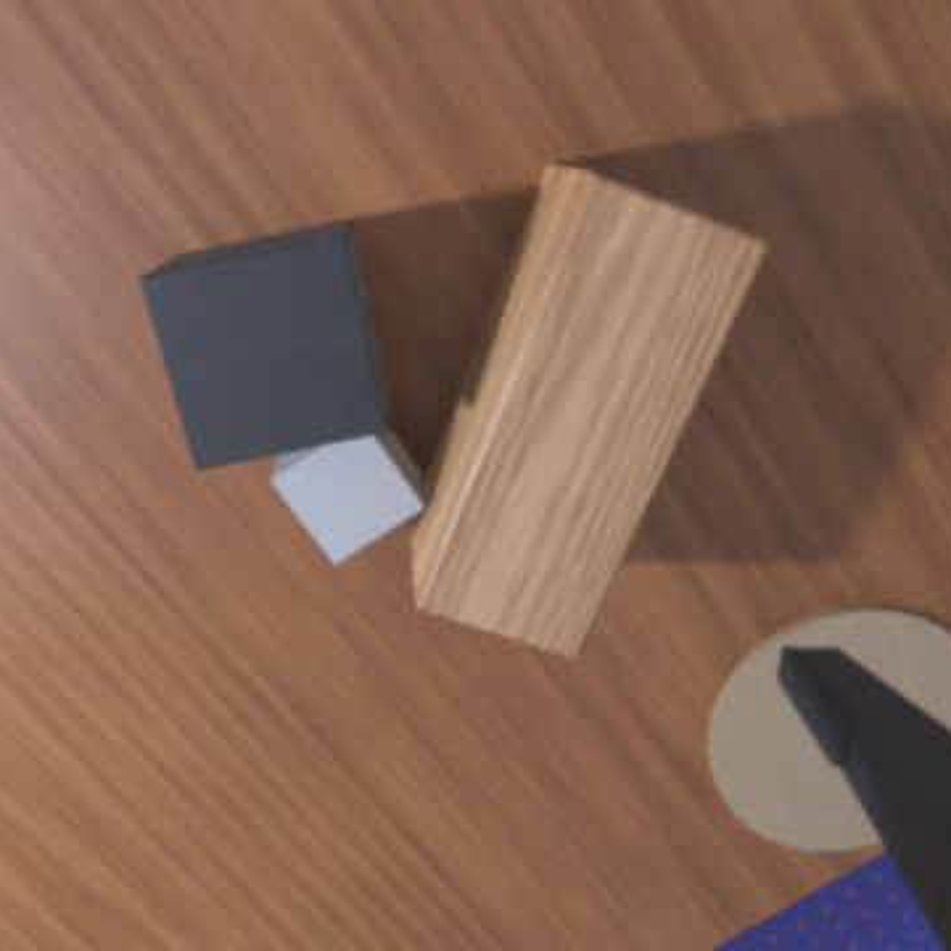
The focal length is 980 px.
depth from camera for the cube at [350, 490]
~10.1 in
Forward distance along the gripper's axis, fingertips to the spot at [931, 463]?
~6.0 in
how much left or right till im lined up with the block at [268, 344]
Left by 1.1 in
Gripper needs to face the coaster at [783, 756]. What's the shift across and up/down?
Right by 5.0 in, then down by 5.2 in
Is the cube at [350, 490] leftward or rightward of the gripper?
Left
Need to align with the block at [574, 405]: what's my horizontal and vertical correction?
Right by 1.6 in, then up by 0.2 in
